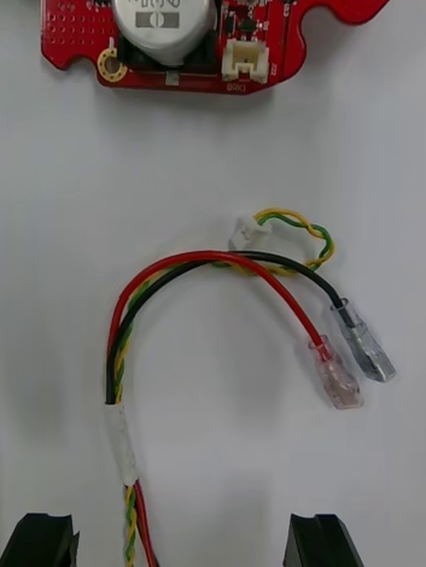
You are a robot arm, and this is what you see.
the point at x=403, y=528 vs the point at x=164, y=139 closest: The point at x=164, y=139
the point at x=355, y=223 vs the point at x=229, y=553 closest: The point at x=355, y=223
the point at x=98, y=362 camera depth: 4.6 inches
